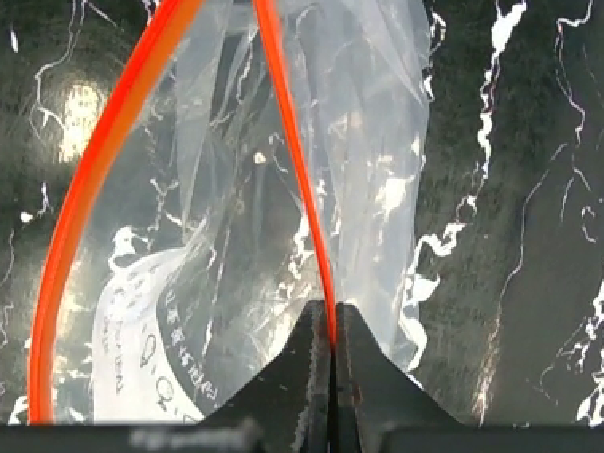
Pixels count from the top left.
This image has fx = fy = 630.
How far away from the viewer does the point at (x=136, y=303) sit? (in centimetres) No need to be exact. 37 cm
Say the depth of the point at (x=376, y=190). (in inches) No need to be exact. 14 in
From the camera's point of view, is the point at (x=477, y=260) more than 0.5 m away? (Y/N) N
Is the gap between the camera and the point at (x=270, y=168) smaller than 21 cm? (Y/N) N
